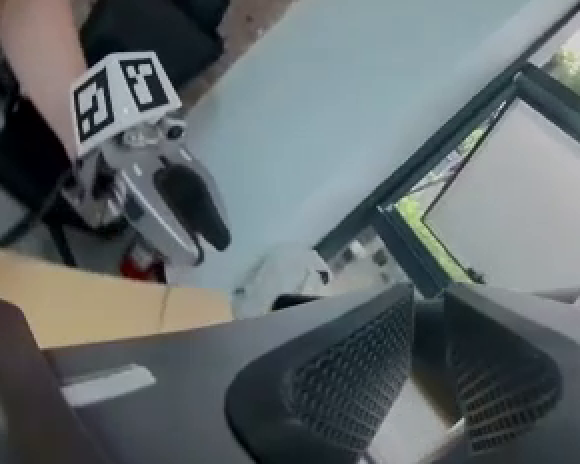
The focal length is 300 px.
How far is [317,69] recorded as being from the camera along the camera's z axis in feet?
3.98

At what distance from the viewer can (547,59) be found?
787 mm

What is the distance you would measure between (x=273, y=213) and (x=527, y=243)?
39.85 inches

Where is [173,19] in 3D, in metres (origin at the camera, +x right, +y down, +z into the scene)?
(-0.516, -0.746, 1.037)

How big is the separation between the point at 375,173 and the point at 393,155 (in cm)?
9.9

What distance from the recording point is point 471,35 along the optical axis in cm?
74.4

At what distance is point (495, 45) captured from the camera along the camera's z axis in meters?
0.73

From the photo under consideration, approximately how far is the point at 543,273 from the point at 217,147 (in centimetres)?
160.5

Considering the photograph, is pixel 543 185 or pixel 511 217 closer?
pixel 543 185

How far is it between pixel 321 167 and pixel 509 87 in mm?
809

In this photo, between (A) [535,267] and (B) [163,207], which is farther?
(A) [535,267]

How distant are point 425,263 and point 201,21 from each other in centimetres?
125.0

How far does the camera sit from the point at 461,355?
0.314ft

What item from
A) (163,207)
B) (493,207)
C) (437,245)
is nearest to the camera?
(163,207)

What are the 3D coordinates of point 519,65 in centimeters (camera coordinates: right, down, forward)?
(84.9, -62.5, 80.3)

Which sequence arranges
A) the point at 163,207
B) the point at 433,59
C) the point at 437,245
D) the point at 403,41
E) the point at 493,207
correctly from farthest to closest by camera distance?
the point at 437,245 > the point at 493,207 > the point at 403,41 > the point at 433,59 > the point at 163,207

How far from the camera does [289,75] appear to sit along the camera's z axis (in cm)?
133.4

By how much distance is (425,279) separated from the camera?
1.03 m

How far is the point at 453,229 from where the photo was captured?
125.0 centimetres

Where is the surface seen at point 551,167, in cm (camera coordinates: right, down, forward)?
(97.3, -19.6, 84.5)

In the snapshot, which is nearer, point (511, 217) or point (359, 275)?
point (511, 217)

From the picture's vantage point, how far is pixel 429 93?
2.781 feet

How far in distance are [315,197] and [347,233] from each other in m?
0.28
